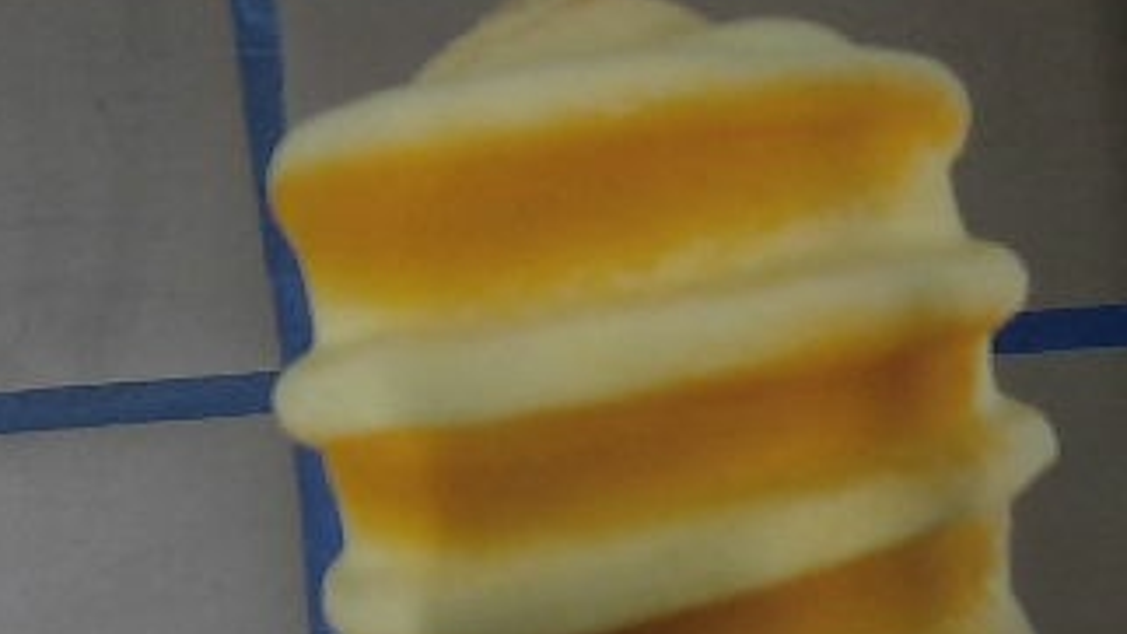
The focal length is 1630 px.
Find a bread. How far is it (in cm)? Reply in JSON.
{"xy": [659, 422], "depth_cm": 12.2}
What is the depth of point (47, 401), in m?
0.370
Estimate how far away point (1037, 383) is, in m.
0.374
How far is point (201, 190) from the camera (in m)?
0.360
